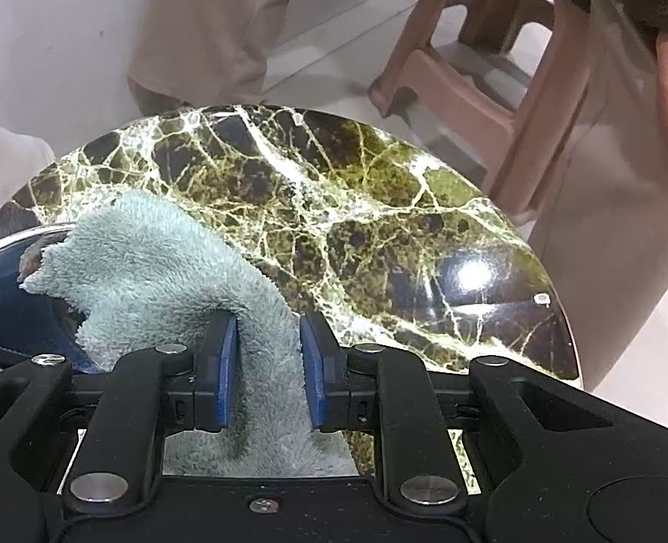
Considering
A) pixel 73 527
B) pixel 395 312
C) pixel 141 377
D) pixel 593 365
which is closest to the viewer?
pixel 73 527

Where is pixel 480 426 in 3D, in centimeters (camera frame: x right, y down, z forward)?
(2.6, 2.8, 9.4)

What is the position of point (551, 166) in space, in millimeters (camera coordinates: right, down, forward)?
(359, -160, 859)

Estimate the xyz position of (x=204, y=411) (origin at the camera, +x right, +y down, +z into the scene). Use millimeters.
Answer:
(-23, 26, 99)

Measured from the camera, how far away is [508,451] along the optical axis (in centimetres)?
7.7

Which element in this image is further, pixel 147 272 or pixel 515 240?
pixel 515 240

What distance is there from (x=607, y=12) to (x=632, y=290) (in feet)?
0.866

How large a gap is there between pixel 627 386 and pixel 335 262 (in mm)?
766

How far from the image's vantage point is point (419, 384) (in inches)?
3.73

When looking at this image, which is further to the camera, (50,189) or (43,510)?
(50,189)

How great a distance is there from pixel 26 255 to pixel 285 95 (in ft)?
2.922

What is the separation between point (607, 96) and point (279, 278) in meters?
0.395

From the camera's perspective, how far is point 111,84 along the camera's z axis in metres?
0.793

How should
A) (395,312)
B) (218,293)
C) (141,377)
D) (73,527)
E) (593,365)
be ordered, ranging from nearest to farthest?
1. (73,527)
2. (141,377)
3. (218,293)
4. (395,312)
5. (593,365)

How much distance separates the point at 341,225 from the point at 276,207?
0.033 meters

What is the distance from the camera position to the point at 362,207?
284 mm

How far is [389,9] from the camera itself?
1.158 m

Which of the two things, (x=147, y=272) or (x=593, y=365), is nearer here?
(x=147, y=272)

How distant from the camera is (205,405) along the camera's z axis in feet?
0.325

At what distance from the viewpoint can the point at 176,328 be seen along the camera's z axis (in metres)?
0.160

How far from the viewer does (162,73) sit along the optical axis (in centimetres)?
77.1

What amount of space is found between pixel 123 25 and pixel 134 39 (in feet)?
0.113

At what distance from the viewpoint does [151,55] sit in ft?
2.466
